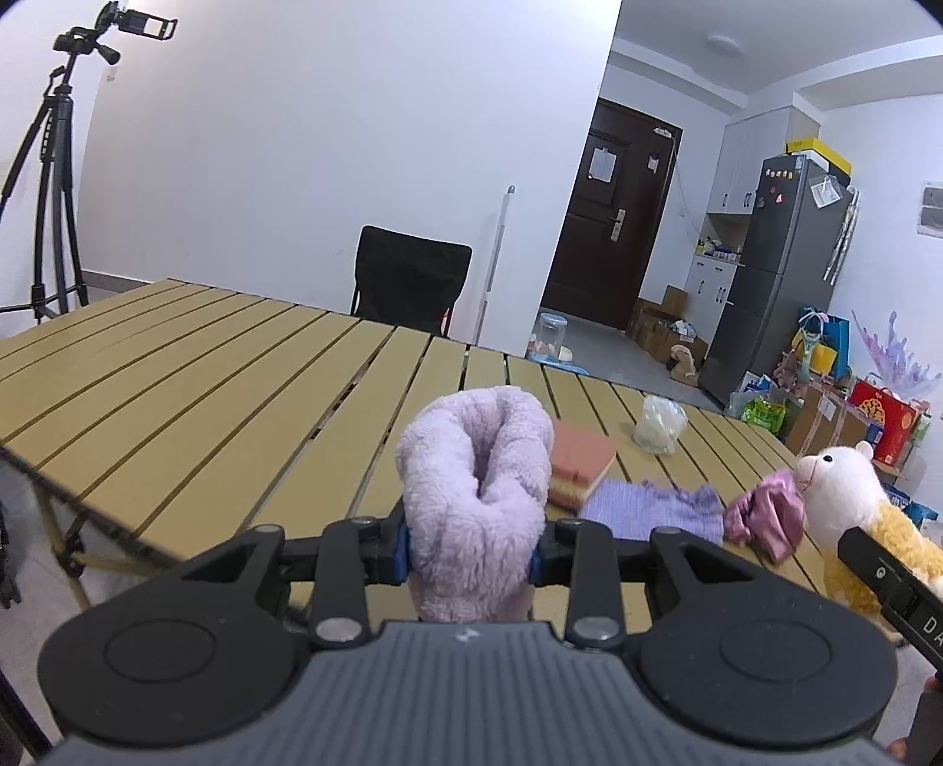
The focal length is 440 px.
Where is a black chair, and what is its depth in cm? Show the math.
Pixel: (409, 276)
Endpoints: (354, 270), (460, 292)
Span in pixels = √((460 - 354)² + (292 - 270)²) = 108 px
Real span ≈ 35.0 cm
Depth = focal length × real span / span in pixels = 440 × 35.0 / 108 = 142.6 cm
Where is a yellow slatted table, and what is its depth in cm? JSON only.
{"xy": [207, 376], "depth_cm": 39.6}
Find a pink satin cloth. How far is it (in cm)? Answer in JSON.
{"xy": [767, 520], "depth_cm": 32.3}
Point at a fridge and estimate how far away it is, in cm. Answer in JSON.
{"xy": [777, 254], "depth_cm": 214.7}
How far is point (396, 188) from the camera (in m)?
1.68
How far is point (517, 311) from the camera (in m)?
1.85
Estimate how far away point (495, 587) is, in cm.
10.5
